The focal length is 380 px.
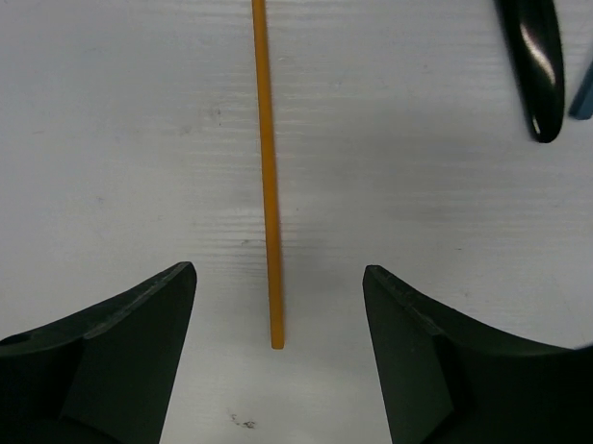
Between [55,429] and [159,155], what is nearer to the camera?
[55,429]

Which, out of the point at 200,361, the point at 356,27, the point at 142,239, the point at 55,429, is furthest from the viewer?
the point at 200,361

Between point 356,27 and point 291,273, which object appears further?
point 291,273

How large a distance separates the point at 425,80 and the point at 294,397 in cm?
18.6

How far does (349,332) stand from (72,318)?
0.145m

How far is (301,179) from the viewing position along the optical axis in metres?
0.172

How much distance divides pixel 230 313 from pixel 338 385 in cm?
7.7

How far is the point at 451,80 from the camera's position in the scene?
15.1 cm

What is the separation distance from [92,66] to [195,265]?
103 millimetres

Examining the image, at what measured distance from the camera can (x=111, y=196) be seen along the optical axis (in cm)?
18.5

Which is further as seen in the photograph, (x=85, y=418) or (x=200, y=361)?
(x=200, y=361)

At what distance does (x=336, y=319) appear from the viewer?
0.200 m

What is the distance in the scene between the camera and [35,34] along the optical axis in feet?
0.524

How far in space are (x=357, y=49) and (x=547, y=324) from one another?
0.163 meters

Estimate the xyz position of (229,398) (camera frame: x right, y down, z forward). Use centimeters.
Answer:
(-4.2, 11.0, 23.0)

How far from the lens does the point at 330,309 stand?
0.198 meters

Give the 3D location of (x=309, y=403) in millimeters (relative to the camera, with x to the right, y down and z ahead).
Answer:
(8, 110, 225)

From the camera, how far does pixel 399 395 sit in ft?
0.341

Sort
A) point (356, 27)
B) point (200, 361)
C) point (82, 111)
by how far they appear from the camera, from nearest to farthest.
point (356, 27)
point (82, 111)
point (200, 361)

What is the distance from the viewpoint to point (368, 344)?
0.204 meters

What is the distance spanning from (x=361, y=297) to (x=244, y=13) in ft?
0.459

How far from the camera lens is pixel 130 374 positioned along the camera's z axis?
92mm

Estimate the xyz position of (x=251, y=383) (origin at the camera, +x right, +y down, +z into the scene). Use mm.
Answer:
(-27, 98, 224)
